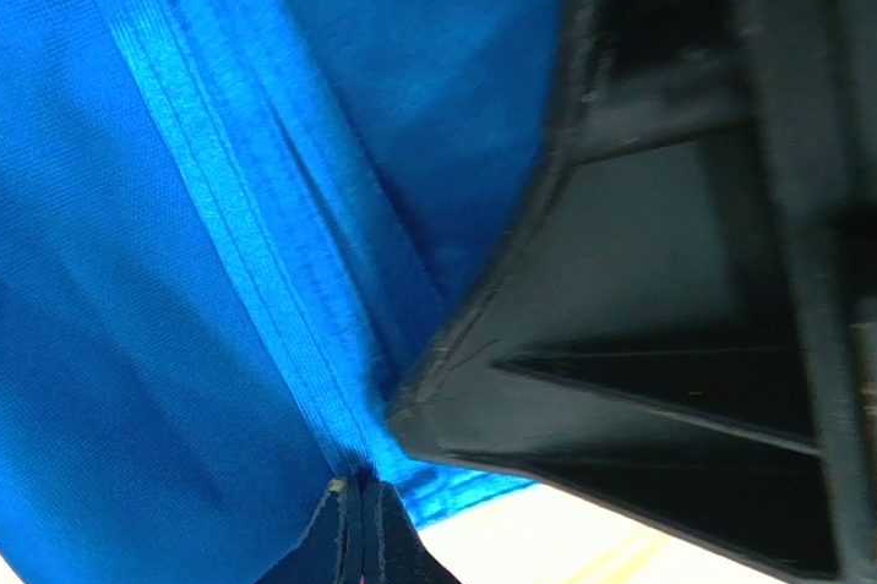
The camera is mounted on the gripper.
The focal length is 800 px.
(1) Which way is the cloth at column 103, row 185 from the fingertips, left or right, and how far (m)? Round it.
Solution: left by 0.04 m
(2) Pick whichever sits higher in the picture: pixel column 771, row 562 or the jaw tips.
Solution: the jaw tips
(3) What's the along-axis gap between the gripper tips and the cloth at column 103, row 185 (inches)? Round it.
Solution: about 1 in
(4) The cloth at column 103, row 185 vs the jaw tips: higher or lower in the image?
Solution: higher
